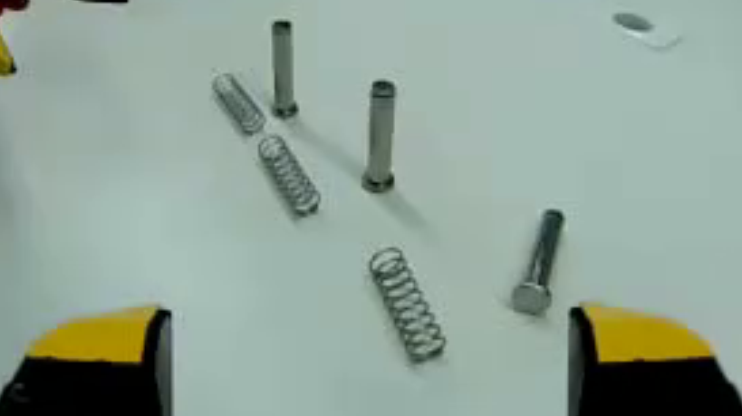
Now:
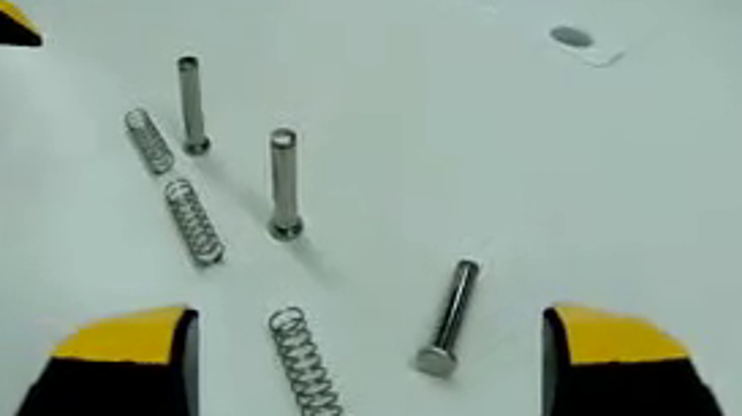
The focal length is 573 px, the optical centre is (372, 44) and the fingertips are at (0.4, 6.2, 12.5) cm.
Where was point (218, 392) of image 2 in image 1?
[311, 337]
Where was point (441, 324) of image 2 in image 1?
[531, 267]
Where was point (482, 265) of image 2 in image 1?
[566, 215]
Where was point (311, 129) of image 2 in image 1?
[406, 85]
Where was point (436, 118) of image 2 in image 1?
[512, 88]
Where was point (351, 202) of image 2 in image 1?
[439, 160]
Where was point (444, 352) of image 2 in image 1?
[540, 287]
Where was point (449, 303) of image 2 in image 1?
[538, 248]
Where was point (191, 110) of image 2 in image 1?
[282, 74]
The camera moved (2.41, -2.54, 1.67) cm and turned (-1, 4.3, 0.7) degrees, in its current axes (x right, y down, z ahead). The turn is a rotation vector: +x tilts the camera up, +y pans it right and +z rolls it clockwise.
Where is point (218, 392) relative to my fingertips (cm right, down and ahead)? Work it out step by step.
Same point in image 1: (311, 337)
Lens distortion: too large to triangulate
Depth by eye ≈ 18.7 cm
Right of the camera ≈ -5.9 cm
Down from the camera ≈ 13.5 cm
From the fingertips = (right, down, depth) − fingertips = (-5.9, 13.5, 18.7) − (0.4, 6.2, 12.5) = (-6.3, 7.3, 6.2) cm
Would closing now pinch that exact spot? no
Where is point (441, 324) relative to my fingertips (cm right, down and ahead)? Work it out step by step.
Same point in image 1: (531, 267)
Lens distortion: too large to triangulate
Depth by eye ≈ 21.4 cm
Right of the camera ≈ 2.9 cm
Down from the camera ≈ 11.5 cm
From the fingertips = (right, down, depth) − fingertips = (2.9, 11.5, 21.4) − (0.4, 6.2, 12.5) = (2.5, 5.3, 8.9) cm
Would closing now pinch that exact spot? no
